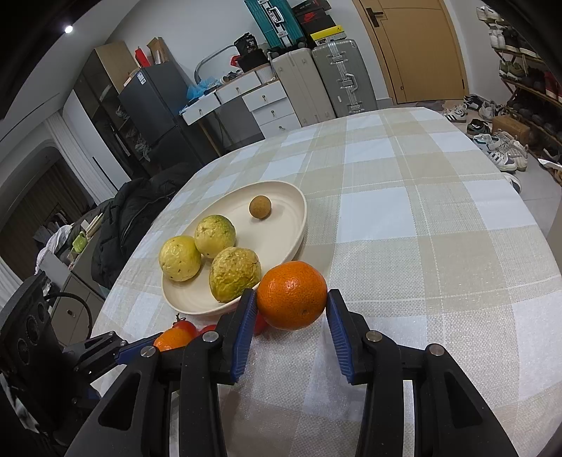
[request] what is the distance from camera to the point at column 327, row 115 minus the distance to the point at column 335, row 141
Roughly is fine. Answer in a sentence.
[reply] The point at column 327, row 115 is farther by 1.1 m.
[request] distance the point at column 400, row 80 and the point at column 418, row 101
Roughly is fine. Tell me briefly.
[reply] Looks like 0.3 m.
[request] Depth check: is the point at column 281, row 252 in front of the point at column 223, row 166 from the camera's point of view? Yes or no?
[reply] yes
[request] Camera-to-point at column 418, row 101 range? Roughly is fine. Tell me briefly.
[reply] Roughly 1.5 m from the viewpoint.
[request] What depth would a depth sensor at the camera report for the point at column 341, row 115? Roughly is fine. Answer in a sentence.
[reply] I'd say 1.5 m.
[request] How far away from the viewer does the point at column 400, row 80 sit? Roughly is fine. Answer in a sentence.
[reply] It's 1.4 m away.
